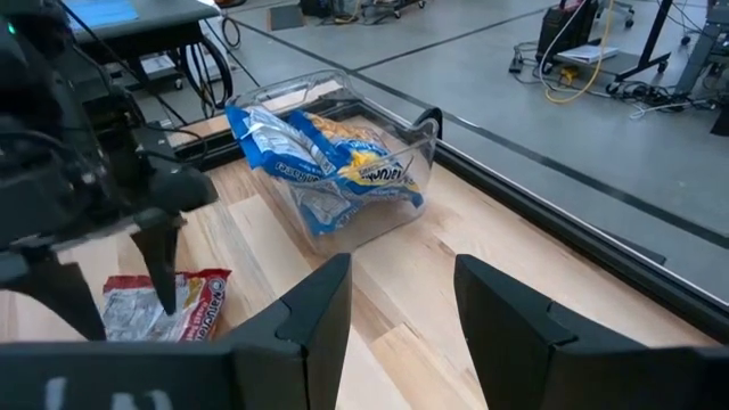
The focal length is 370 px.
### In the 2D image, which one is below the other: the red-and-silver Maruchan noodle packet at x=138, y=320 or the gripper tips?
The red-and-silver Maruchan noodle packet at x=138, y=320 appears below the gripper tips in the 2D image.

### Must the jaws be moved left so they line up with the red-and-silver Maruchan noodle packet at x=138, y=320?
yep

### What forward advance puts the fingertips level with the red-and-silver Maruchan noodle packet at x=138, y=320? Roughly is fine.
In the pointing direction, the distance still to close between the jaws and the red-and-silver Maruchan noodle packet at x=138, y=320 is 0.17 meters.

